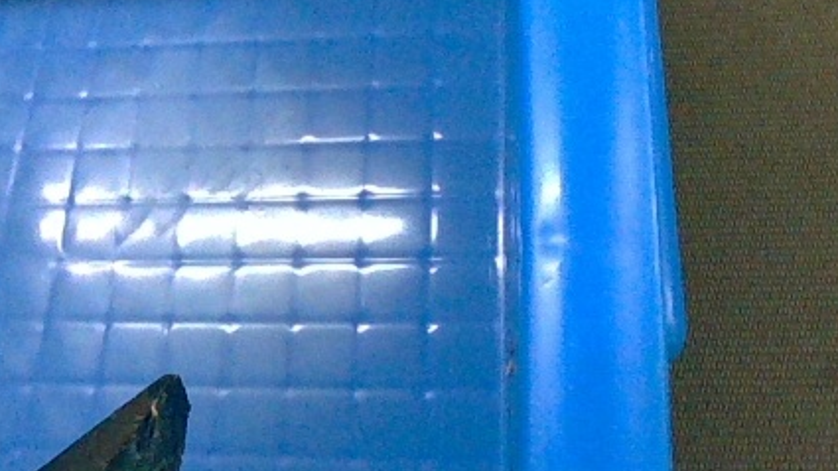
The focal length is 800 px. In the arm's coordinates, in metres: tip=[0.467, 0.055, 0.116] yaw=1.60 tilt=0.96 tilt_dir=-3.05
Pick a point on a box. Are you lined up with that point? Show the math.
Box: pixel (225, 60)
Where the gripper would land if lowered vertically: (505, 398)
Offset right in the picture ≈ -0.100 m
Offset up in the picture ≈ 0.149 m
Picture right, in the arm's axes = (cos(yaw), sin(yaw)) = (cos(1.60), sin(1.60)) = (-0.029, 1.000)
Picture up, in the arm's axes = (-sin(yaw), cos(yaw)) = (-1.000, -0.029)
Move = offset right · picture right + offset up · picture up = -0.100 · (-0.029, 1.000) + 0.149 · (-1.000, -0.029) = (-0.146, -0.104) m
New position = tip + move = (0.467, 0.055) + (-0.146, -0.104) = (0.321, -0.049) m
Length of the move = √((-0.146)² + (-0.104)²) = 0.179 m
Lined up (within 0.02 m)? 0.179 ≥ 0.02, so no
